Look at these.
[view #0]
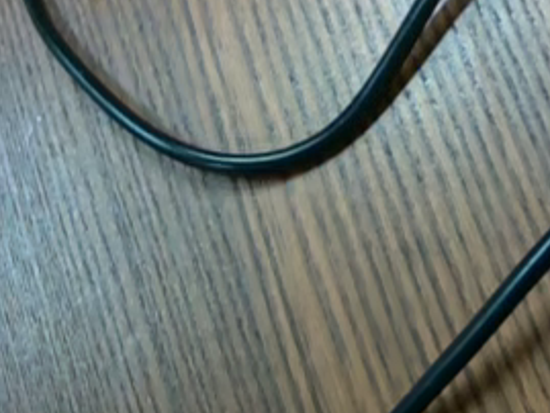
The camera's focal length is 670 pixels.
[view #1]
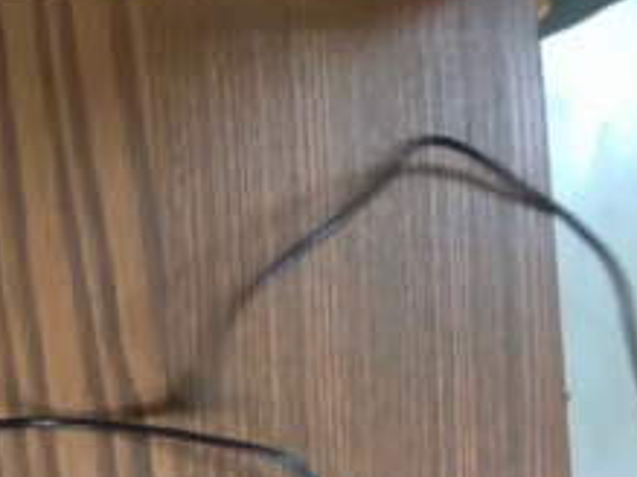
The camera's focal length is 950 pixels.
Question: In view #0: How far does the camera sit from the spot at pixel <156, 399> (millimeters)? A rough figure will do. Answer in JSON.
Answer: {"answer_mm": 111}

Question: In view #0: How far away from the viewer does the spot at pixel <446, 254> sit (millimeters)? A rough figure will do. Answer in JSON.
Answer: {"answer_mm": 102}

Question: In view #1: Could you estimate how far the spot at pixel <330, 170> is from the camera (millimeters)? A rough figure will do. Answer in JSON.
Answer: {"answer_mm": 333}

